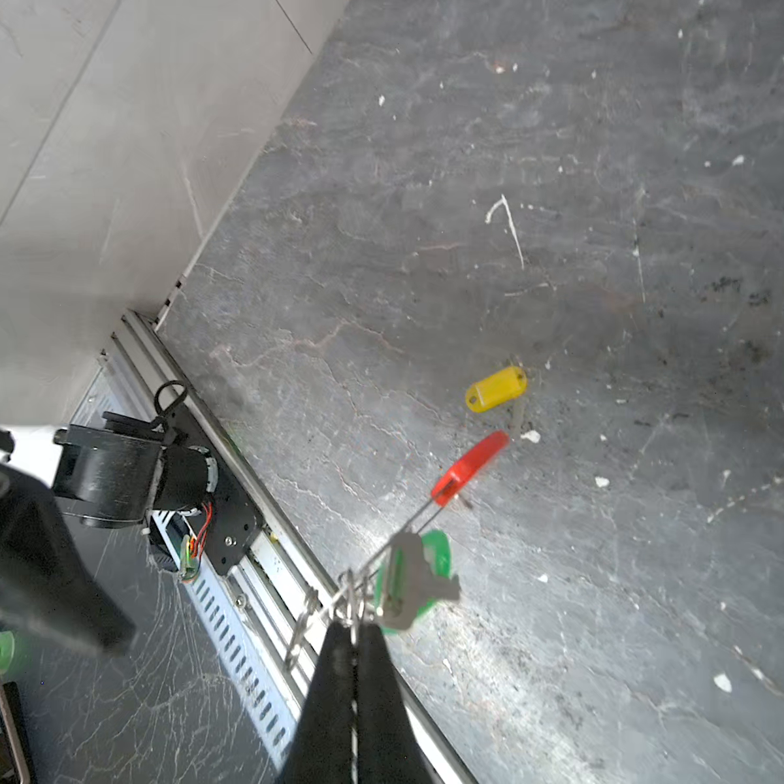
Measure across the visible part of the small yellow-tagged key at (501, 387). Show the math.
Physical size ≈ 5.0 cm
Edge pixels: (466, 405), (526, 375)
Size in pixels = √((526 − 466)² + (405 − 375)²) = 67 px
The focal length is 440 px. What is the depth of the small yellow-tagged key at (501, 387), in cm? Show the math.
Distance = focal length × physical size / size in pixels = 440 × 5.0 / 67 = 32.8 cm
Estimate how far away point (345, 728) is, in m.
0.064
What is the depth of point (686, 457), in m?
0.271
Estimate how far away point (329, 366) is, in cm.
43.5
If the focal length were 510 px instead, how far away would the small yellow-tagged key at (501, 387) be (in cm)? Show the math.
Distance = focal length × physical size / size in pixels = 510 × 5.0 / 67 = 38.1 cm
